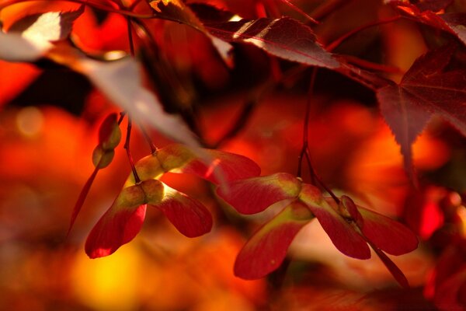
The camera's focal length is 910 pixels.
**Which is nearest the camera out of the dark red leaf @ [425, 99] and the out-of-focus red leaf @ [126, 92]?**
out-of-focus red leaf

**In this picture, how far from the camera is the red stem @ [357, 30]? Answer in millimetres. Roughly is fine.**
179

